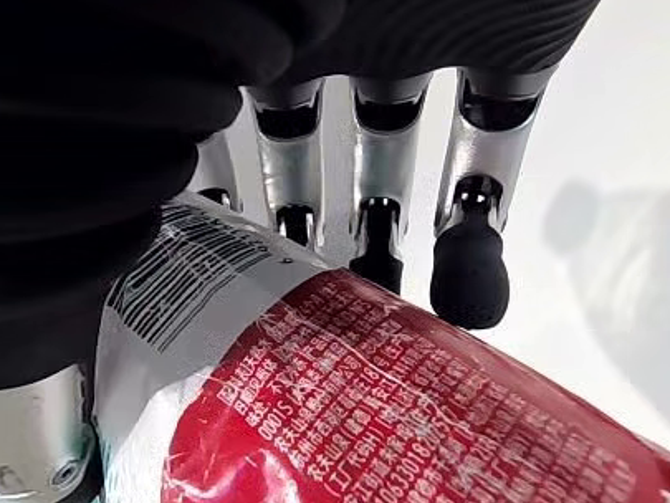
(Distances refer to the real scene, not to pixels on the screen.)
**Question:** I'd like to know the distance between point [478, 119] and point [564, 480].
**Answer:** 87 mm

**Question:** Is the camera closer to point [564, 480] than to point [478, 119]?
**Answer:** Yep

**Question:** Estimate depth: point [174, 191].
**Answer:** 61 mm

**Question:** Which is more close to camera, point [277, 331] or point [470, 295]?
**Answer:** Point [277, 331]

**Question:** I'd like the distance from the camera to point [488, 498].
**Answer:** 61 mm

